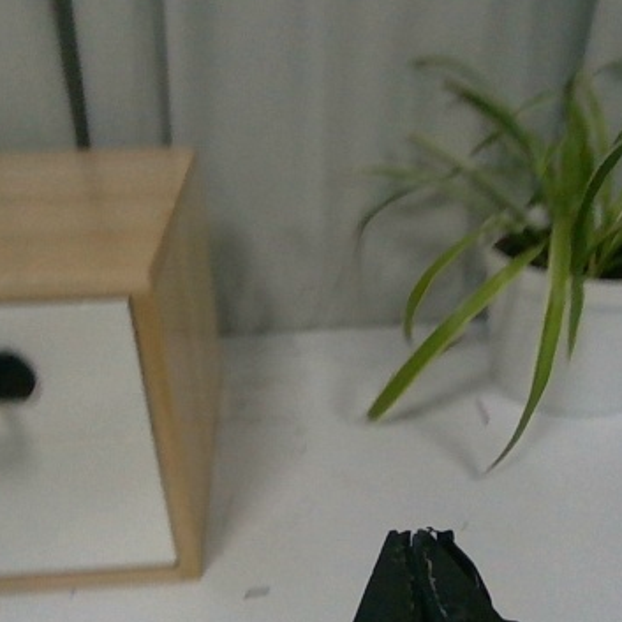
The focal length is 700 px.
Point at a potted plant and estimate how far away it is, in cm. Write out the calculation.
Pixel: (591, 229)
Endpoints: (597, 71), (597, 411)
Span in the image = 411 − 71 = 340 px
Actual span ≈ 28.6 cm
Depth = focal length × actual span ÷ span in the image = 700 × 28.6 ÷ 340 = 58.9 cm
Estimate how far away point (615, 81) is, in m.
0.589
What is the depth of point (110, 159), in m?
0.519
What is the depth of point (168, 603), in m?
0.427
